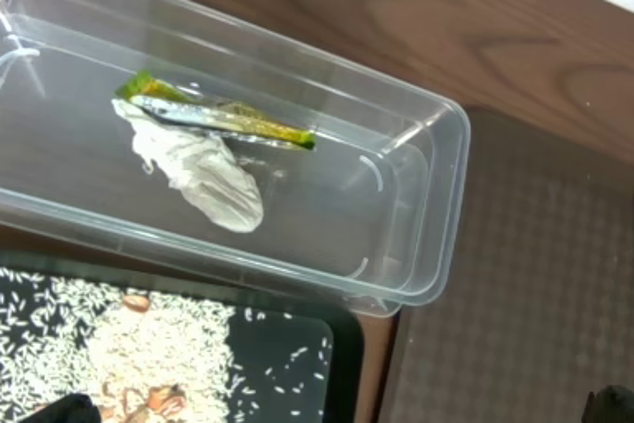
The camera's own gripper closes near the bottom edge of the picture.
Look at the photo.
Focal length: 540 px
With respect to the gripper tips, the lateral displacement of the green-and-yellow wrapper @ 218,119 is 7.9 centimeters to the left.
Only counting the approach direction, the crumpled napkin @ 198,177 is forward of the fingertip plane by 26.5 centimeters.
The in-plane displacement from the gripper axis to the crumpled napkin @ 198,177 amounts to 9.3 centimeters to the left and 5.3 centimeters down.
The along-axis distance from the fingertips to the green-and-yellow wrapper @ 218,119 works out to 27.8 centimeters.
